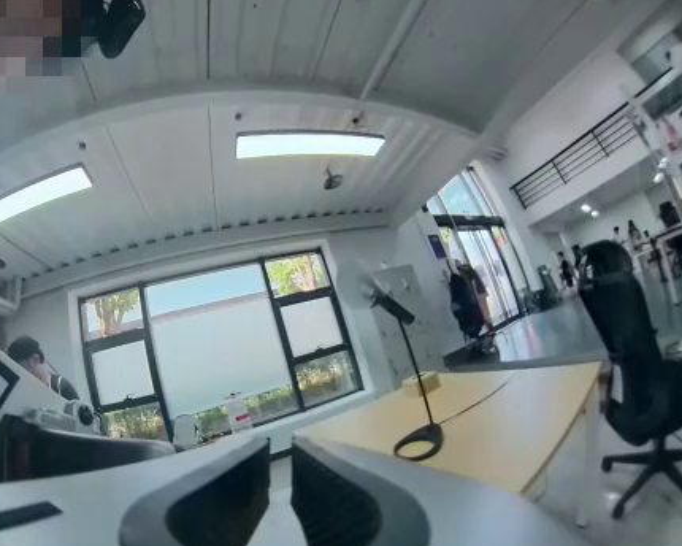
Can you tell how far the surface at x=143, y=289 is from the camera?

roughly 2.36 meters

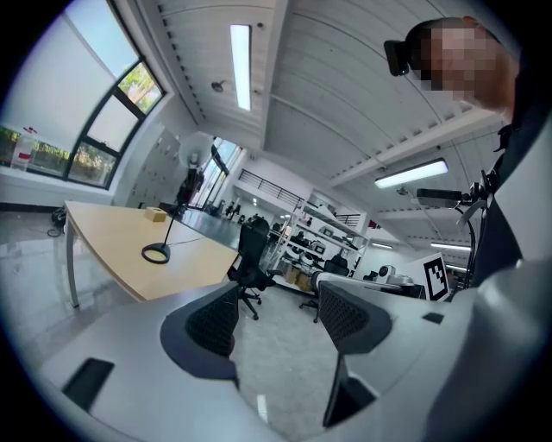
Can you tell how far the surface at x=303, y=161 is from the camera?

roughly 2.98 meters

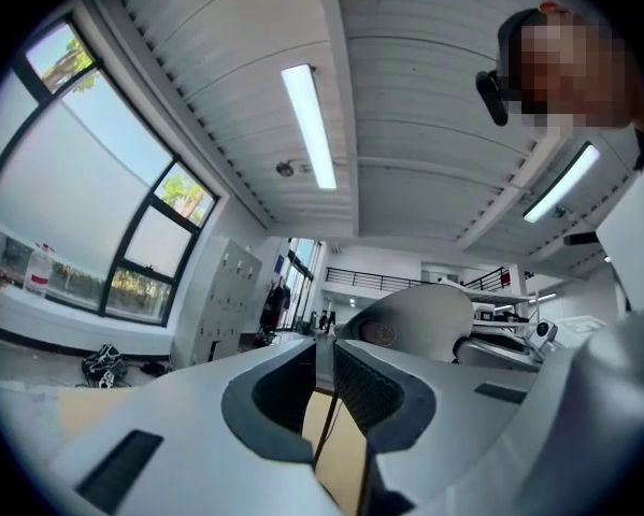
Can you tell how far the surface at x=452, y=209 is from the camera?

roughly 1.85 meters

